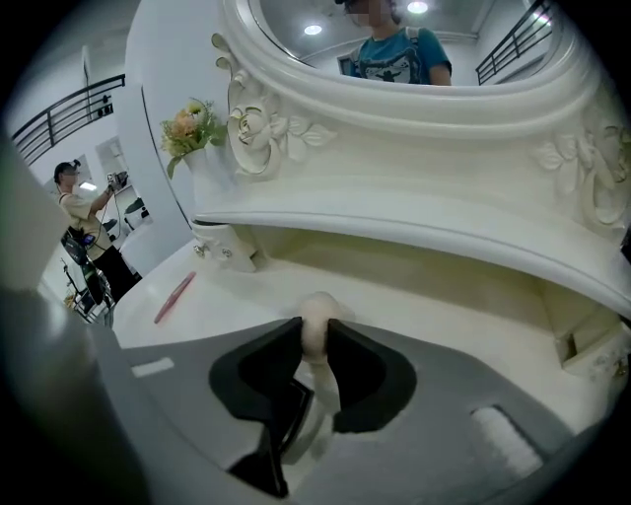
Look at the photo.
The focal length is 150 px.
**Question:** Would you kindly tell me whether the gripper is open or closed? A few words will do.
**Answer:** Closed on a pale object

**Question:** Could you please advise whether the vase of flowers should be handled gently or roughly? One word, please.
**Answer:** Gently

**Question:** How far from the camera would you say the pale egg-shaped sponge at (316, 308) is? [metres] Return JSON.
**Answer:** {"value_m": 0.111}

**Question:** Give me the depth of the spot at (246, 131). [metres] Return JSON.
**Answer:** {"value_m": 0.185}

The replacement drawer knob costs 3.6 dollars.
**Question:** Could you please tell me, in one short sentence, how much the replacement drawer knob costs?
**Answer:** The replacement drawer knob costs 3.6 dollars.

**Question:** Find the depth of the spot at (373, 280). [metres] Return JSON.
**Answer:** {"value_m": 0.155}

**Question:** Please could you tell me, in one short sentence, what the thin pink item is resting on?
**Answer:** The thin pink item is on the white tabletop.

